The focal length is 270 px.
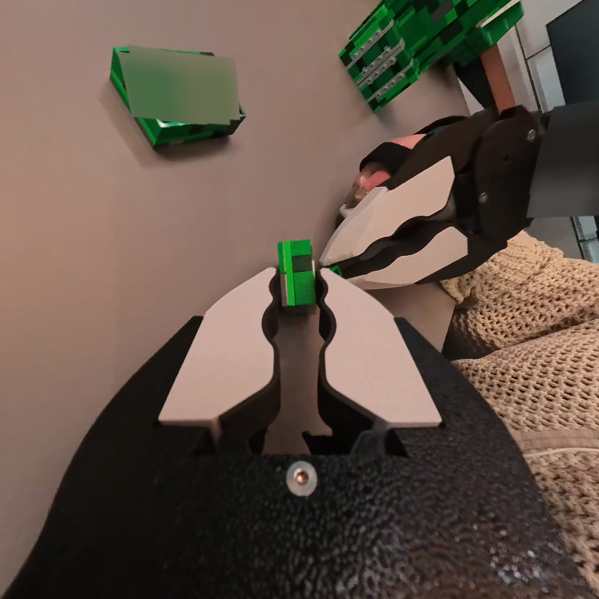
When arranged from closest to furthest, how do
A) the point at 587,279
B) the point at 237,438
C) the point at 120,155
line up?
the point at 237,438
the point at 120,155
the point at 587,279

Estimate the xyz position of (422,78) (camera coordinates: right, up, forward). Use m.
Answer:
(0.201, 0.364, 0.431)

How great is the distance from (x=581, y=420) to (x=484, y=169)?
208mm

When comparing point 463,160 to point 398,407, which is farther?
point 463,160

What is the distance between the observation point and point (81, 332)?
95mm

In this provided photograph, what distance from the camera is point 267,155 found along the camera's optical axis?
0.169 metres

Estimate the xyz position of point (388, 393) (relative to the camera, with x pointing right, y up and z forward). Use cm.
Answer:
(2.3, -2.4, 7.1)

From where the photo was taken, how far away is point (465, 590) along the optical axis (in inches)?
1.56

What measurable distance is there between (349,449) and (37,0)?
25.0 centimetres

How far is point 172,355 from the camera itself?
80 mm

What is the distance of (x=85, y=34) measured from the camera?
0.110 metres

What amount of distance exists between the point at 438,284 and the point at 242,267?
263mm

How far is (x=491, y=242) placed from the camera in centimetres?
18.1

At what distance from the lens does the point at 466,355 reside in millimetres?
379

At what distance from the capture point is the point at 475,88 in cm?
63.0

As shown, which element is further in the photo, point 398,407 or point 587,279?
point 587,279

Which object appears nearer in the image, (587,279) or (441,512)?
(441,512)

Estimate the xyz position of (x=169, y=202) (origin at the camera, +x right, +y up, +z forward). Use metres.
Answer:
(-0.061, 0.045, 0.123)

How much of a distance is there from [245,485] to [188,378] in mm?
33

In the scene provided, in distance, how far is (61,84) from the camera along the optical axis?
101 millimetres

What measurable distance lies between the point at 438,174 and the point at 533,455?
0.737 ft

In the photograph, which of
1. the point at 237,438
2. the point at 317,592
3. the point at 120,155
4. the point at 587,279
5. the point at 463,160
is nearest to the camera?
the point at 317,592

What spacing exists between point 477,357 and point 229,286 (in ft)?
1.192
